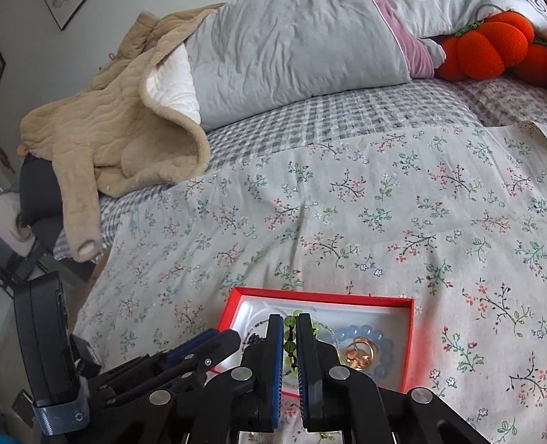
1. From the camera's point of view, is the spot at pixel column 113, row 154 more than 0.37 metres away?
yes
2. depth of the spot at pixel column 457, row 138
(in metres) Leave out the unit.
0.333
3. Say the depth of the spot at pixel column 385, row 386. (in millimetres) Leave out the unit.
158
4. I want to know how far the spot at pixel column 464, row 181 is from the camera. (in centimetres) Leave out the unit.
30.3
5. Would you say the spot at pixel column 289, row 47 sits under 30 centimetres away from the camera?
no
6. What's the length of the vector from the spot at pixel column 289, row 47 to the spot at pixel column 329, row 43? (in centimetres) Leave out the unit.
10.1
